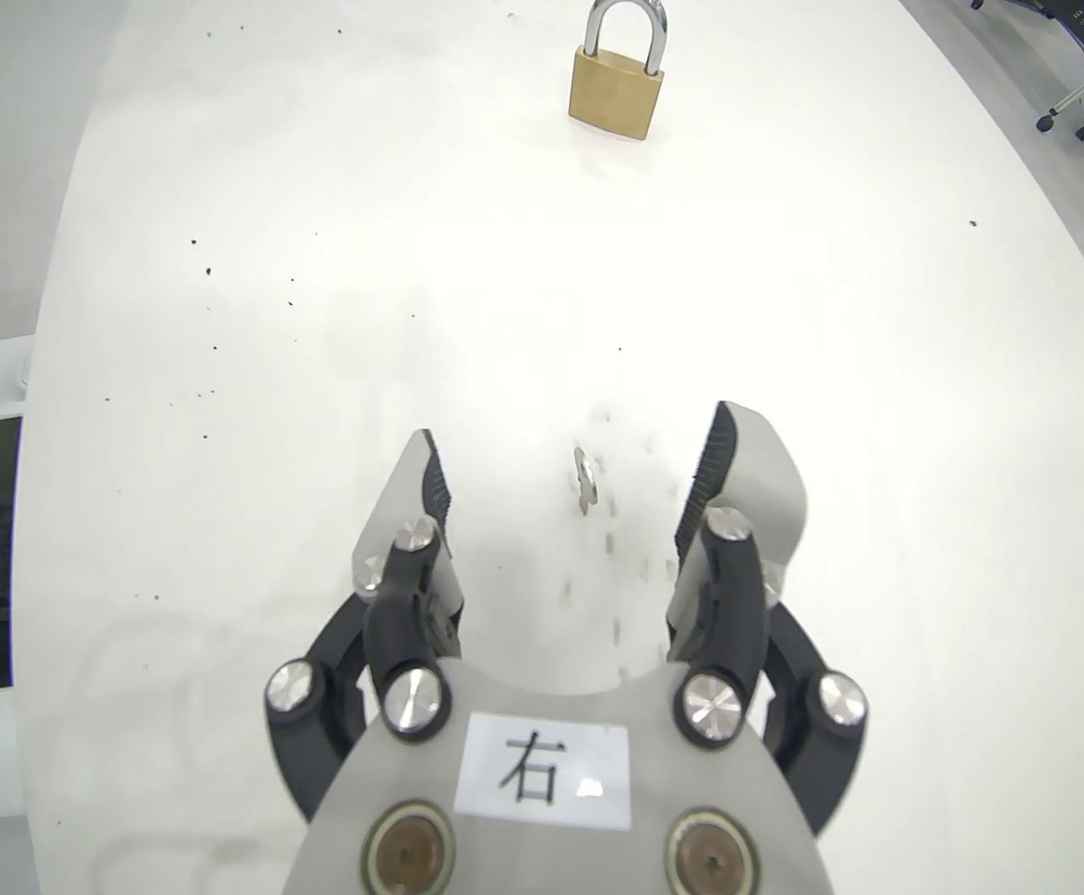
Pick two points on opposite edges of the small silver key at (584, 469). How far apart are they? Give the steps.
True size ≈ 2.2 cm
Edge pixels: (582, 449), (589, 507)
Size in the image = √((589 − 582)² + (507 − 449)²) = 58 px
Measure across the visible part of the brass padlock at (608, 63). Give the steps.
True size ≈ 4.3 cm
Edge pixels: (575, 59), (662, 71)
Size in the image = √((662 − 575)² + (71 − 59)²) = 88 px
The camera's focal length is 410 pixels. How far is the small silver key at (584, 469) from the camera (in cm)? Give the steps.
Depth = focal length × true size / size in the image = 410 × 2.2 / 58 = 15.6 cm
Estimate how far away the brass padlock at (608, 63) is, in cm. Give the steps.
Depth = focal length × true size / size in the image = 410 × 4.3 / 88 = 20.0 cm
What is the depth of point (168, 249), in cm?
18.0
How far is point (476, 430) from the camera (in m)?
0.16
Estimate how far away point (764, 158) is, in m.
0.21
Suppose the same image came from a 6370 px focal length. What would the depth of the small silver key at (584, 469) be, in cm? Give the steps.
Depth = focal length × true size / size in the image = 6370 × 2.2 / 58 = 241.6 cm
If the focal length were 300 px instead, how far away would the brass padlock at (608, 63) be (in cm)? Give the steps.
Depth = focal length × true size / size in the image = 300 × 4.3 / 88 = 14.7 cm
